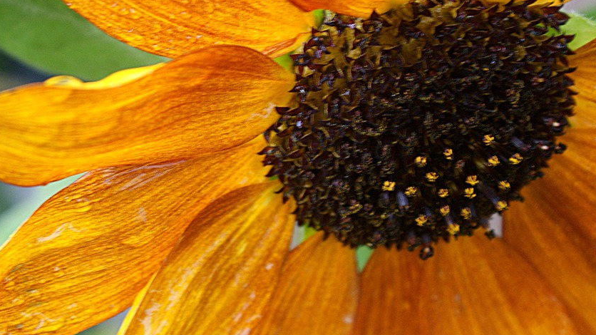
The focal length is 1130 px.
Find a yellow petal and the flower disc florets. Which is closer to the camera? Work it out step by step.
Yellow petal: pixel (124, 117), depth ≈ 14.0 cm
Flower disc florets: pixel (420, 117), depth ≈ 16.2 cm
Compare the depths: 14.0 < 16.2
Closer to the camera: yellow petal
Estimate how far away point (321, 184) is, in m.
0.171
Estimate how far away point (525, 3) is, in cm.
15.9
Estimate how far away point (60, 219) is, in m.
0.148
